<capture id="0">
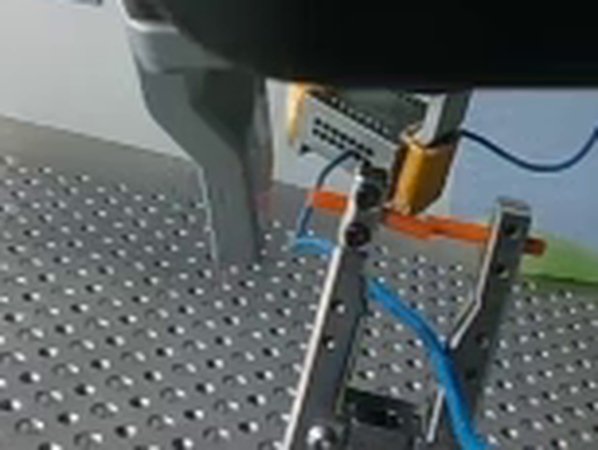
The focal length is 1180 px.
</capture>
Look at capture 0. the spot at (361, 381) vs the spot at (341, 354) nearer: The spot at (341, 354)
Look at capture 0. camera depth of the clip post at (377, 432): 21cm
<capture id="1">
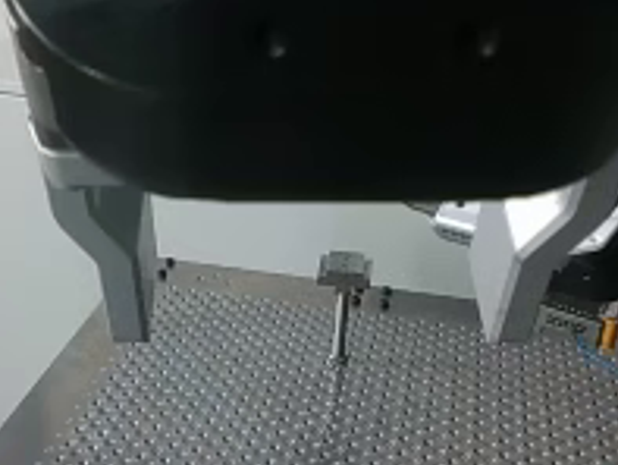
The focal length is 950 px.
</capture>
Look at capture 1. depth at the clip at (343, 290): 81cm
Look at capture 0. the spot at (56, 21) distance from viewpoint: 114cm
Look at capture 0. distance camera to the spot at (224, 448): 42cm
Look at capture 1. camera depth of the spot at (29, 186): 158cm
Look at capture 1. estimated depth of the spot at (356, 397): 83cm
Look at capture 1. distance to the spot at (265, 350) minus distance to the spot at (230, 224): -61cm
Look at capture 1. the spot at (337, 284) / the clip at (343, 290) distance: 1cm
